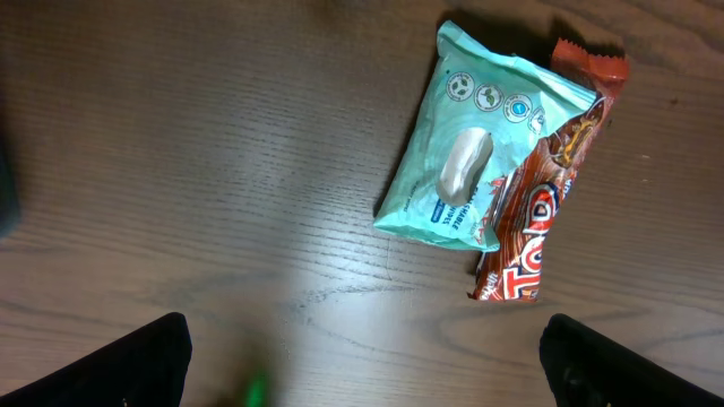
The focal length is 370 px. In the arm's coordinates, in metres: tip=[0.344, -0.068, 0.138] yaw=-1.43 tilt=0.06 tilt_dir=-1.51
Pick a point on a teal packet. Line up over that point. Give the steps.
Teal packet: pixel (499, 102)
Going straight down, the gripper lands at: (348, 152)
Error right in the image ≈ 0.073 m
Error up in the image ≈ 0.038 m
Image right, in the arm's axes = (cos(yaw), sin(yaw)) = (cos(-1.43), sin(-1.43)) = (0.140, -0.990)
Image up, in the arm's axes = (-sin(yaw), cos(yaw)) = (0.990, 0.140)
Move = error right × image right + error up × image up = 0.073 × (0.140, -0.990) + 0.038 × (0.990, 0.140) = (0.048, -0.067) m
Goal = tip + move = (0.344, -0.068) + (0.048, -0.067) = (0.392, -0.135) m
Length of the move = √(0.048² + (-0.067)²) = 0.082 m
Lined up to begin with (within 0.02 m)? 0.082 ≥ 0.02, so no
